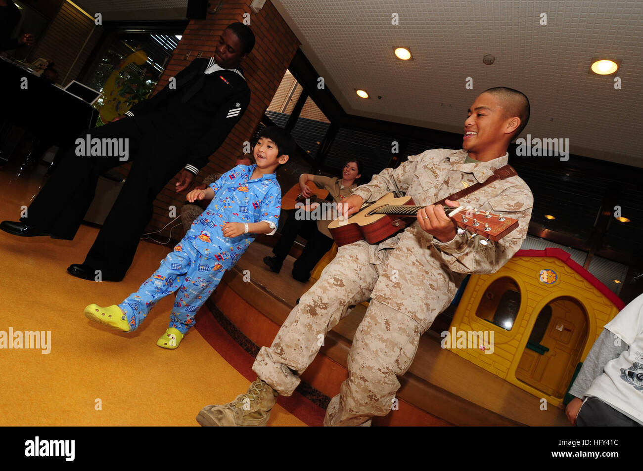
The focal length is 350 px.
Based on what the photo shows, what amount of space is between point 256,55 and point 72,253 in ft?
11.9

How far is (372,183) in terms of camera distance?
2.20 meters

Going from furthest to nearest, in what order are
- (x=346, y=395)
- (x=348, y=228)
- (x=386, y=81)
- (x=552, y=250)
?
(x=386, y=81) > (x=552, y=250) > (x=348, y=228) > (x=346, y=395)

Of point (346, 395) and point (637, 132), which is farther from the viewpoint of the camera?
point (637, 132)

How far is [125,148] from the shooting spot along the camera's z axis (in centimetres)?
258

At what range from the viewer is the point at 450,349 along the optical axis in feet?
14.0

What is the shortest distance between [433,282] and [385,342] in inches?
14.4

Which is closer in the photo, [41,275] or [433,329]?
[41,275]

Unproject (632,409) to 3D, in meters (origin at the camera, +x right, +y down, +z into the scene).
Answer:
(1.16, 0.65, 1.32)

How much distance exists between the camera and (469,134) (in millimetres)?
1909

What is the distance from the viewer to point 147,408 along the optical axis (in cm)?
149

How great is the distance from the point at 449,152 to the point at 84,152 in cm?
247

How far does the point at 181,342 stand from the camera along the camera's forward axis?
2254mm

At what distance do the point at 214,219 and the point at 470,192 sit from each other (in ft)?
4.94

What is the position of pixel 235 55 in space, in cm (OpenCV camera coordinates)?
(-66, -139, 272)

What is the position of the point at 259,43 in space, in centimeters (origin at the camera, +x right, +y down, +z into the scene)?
(-87, -269, 495)

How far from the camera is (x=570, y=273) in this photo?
3551 mm

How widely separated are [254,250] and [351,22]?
3.37 meters

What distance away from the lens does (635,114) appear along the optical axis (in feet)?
13.6

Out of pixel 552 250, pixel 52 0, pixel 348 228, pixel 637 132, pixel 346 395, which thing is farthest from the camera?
pixel 52 0

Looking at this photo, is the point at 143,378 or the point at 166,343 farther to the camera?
the point at 166,343

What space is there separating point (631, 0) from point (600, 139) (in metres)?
2.38

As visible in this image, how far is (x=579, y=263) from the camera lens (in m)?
4.93
